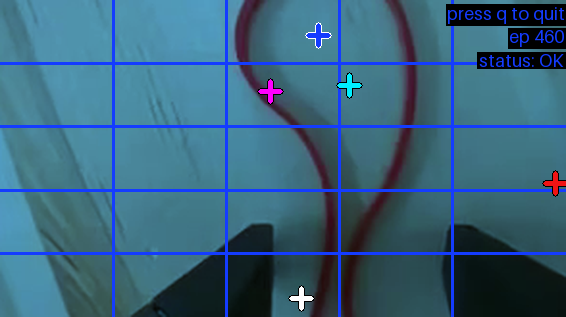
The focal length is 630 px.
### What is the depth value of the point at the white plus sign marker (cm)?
11.4

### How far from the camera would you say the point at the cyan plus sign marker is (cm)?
11.2

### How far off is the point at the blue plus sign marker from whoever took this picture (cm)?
11.2

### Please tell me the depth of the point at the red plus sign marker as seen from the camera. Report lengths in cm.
11.0

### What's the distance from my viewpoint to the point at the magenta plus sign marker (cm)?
11.3

